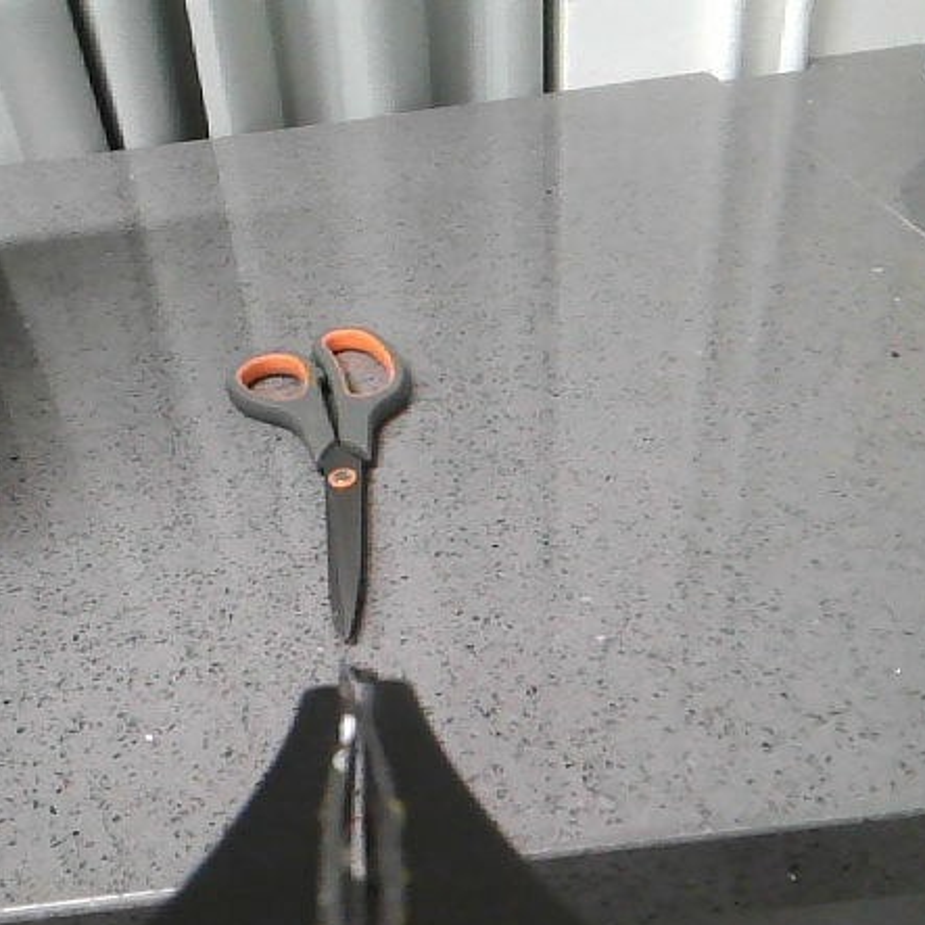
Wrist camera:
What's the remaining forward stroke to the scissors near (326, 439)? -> Still 0.288 meters.
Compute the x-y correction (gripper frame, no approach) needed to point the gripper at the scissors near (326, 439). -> The gripper should go 0.009 meters to the left and 0.057 meters down.
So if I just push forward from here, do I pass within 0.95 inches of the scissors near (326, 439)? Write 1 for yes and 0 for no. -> 0
